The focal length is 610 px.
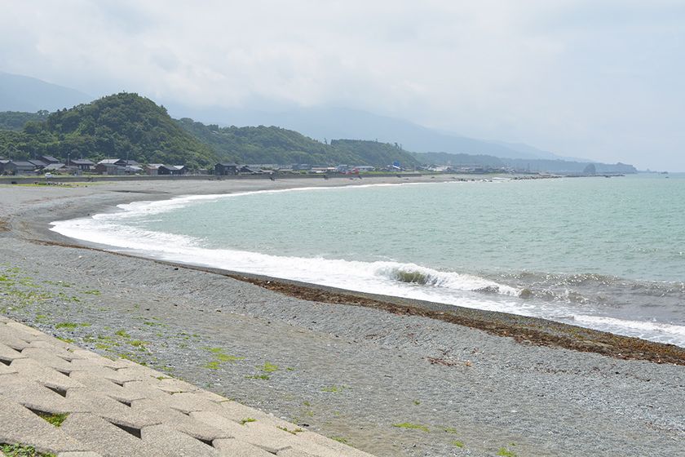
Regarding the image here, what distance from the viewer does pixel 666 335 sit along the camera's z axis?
1681 centimetres

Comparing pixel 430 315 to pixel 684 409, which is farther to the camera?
pixel 430 315

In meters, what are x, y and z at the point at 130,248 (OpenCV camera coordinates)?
(-10.92, 1.03, 31.14)

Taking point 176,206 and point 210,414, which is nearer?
point 210,414

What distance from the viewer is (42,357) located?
8.02 meters

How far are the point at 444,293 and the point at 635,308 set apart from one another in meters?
6.50

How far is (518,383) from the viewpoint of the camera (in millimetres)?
11266

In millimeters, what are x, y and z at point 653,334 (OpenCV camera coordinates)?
(8729, 2963, 17000)

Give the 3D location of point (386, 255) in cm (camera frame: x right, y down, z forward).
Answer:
(241, 144, 3291)

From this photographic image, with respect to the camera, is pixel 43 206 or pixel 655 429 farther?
pixel 43 206

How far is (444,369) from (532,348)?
334 cm

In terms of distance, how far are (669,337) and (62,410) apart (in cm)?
1602

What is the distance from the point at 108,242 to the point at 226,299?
17.5 meters

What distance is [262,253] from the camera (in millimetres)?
32375

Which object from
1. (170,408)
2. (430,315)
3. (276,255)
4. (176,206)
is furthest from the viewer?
(176,206)

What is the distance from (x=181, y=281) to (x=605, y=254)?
2521 centimetres

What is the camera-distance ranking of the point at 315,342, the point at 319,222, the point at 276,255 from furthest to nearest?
1. the point at 319,222
2. the point at 276,255
3. the point at 315,342

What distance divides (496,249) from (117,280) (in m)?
23.4

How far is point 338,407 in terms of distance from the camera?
28.8 feet

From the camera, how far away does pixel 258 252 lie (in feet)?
107

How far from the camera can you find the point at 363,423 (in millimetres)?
8250

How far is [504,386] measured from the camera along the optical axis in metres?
11.0

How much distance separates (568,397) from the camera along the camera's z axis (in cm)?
1055
